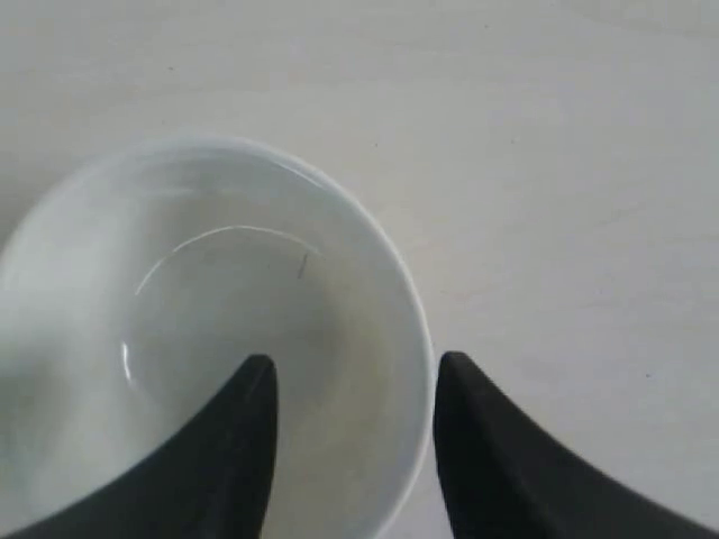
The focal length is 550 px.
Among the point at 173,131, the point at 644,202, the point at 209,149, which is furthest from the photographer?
the point at 173,131

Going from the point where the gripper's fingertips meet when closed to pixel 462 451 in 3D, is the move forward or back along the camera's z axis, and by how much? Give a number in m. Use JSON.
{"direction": "back", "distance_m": 0.024}

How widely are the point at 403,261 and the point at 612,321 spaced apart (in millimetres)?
70

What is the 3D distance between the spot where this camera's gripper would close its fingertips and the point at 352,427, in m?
0.08

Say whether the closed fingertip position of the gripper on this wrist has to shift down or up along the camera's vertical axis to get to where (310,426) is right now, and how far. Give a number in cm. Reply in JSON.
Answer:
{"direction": "down", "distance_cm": 3.1}

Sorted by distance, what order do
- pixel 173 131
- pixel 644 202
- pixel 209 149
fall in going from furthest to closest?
pixel 173 131, pixel 644 202, pixel 209 149

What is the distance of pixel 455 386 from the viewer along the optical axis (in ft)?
0.33

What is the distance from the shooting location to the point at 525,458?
77 mm

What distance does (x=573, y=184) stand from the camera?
0.18m

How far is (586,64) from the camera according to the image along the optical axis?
0.588 feet

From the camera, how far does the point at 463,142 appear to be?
0.608 feet

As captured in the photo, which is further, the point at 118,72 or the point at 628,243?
the point at 118,72

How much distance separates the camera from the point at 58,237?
0.517 feet

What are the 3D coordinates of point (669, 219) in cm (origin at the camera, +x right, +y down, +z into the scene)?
(9.8, -0.9, 17.7)

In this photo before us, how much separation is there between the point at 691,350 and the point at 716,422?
24 mm

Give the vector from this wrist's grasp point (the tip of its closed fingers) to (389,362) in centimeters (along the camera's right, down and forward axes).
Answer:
(1.1, 0.8, 7.0)

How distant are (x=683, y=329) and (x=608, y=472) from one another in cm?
5.2

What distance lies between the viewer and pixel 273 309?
19.5 cm

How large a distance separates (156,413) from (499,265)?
0.13m

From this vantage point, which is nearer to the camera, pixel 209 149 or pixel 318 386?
pixel 209 149

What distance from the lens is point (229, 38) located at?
19.6 cm

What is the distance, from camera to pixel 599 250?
0.18 m

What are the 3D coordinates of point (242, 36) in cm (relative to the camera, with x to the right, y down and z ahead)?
(-4.1, -7.4, 19.6)

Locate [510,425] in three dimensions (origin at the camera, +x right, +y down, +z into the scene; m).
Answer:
(0.024, 0.028, 0.087)

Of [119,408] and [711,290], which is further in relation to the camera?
[119,408]

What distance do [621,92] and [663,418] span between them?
10.5 cm

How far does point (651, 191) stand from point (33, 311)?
0.631ft
